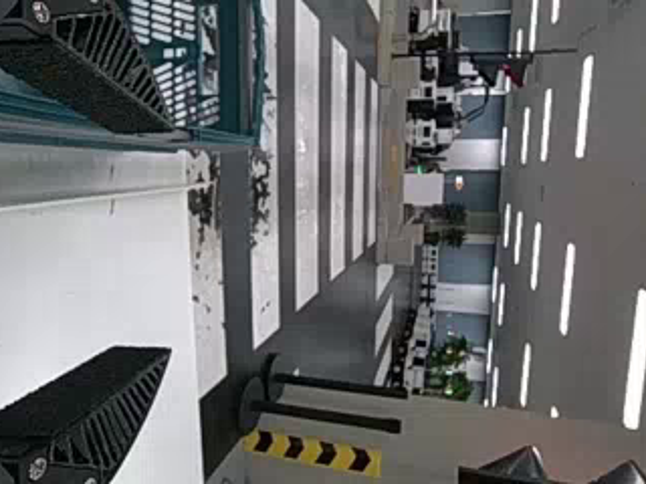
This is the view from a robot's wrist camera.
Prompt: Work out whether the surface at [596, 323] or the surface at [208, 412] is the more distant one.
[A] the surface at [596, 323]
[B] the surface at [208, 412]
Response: [A] the surface at [596, 323]

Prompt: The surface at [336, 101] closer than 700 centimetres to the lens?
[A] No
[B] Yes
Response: [B] Yes

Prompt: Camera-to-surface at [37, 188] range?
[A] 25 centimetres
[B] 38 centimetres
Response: [B] 38 centimetres

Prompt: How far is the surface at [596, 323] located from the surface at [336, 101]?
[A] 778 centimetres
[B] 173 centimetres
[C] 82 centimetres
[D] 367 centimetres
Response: [D] 367 centimetres

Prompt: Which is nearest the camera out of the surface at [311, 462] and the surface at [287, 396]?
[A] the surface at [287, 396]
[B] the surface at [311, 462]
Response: [B] the surface at [311, 462]

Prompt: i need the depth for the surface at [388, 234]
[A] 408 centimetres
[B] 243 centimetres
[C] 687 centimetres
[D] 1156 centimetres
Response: [C] 687 centimetres

